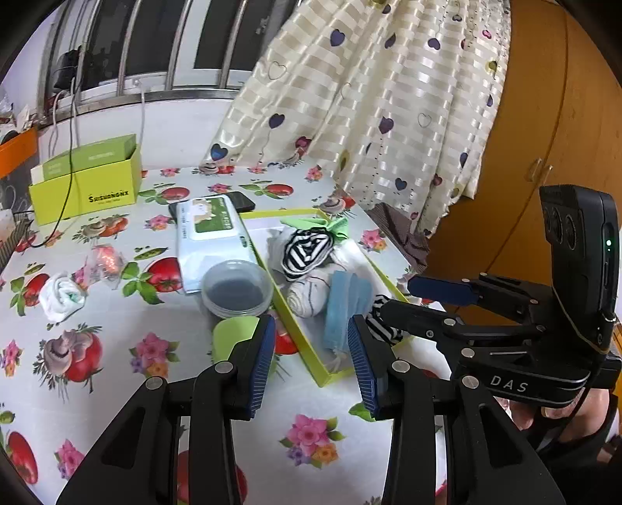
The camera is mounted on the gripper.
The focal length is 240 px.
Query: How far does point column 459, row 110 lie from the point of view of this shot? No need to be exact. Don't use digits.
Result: sixty-one centimetres
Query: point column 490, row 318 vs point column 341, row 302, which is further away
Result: point column 490, row 318
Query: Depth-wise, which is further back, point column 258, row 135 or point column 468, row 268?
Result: point column 468, row 268
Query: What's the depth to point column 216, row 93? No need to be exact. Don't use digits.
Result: forty-six centimetres
